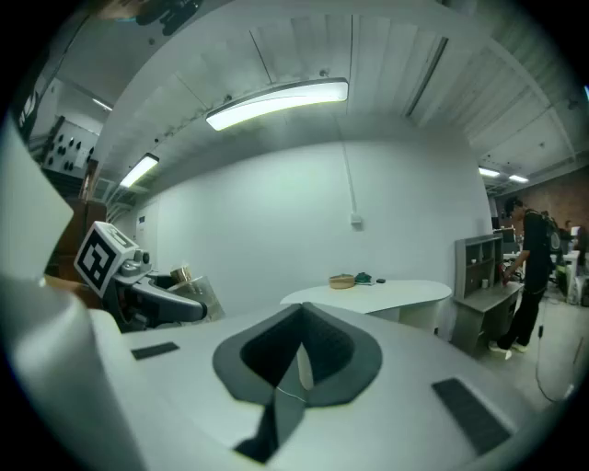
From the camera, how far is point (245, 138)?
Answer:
around 1.54 metres
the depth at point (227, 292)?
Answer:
around 1.45 metres
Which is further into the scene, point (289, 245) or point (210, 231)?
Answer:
point (210, 231)
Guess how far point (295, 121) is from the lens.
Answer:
around 1.41 metres
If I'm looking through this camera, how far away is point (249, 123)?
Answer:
around 1.39 metres
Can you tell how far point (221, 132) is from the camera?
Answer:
around 1.43 metres
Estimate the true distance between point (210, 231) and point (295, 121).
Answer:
around 1.70 metres
